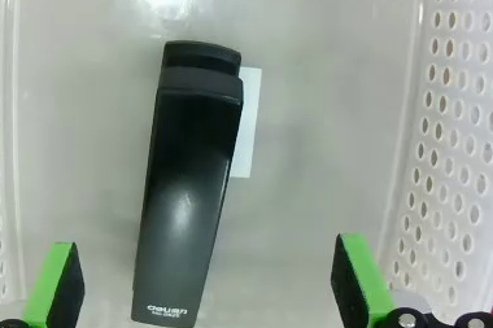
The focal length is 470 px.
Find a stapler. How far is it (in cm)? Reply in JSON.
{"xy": [184, 186], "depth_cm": 16.5}
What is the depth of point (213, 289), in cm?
22.3
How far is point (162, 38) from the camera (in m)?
0.20
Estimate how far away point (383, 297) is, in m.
0.11
